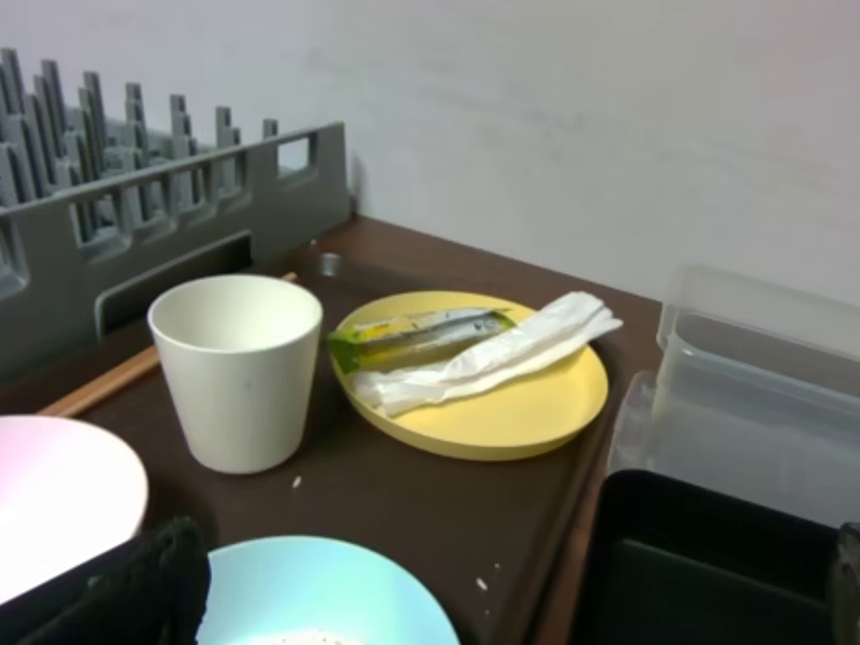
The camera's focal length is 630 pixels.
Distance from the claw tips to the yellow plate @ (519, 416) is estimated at 311 millimetres.
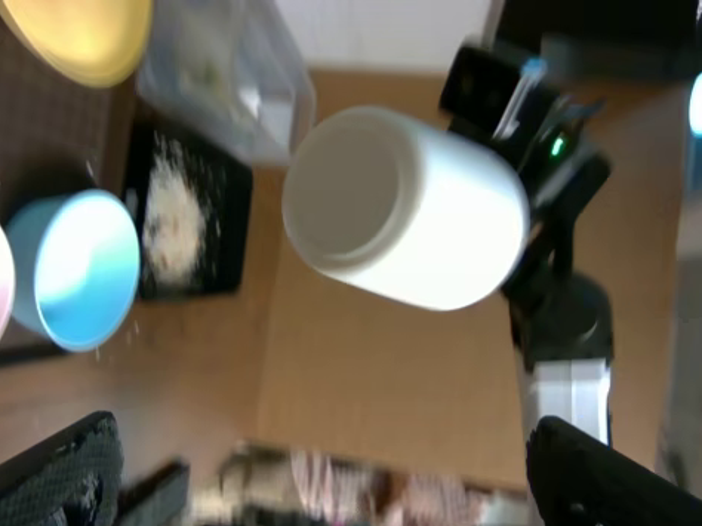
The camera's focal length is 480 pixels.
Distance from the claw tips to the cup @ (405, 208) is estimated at 73 millimetres.
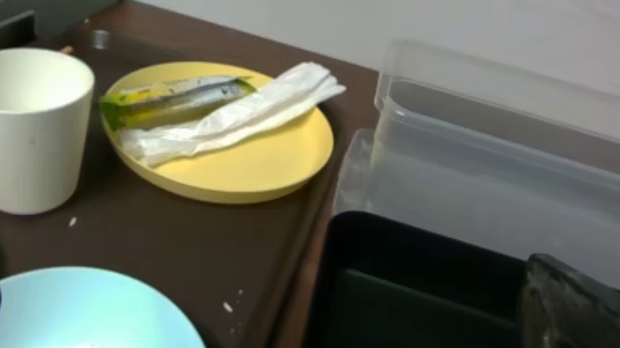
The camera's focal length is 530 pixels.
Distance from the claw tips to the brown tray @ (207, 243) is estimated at 243 millimetres.
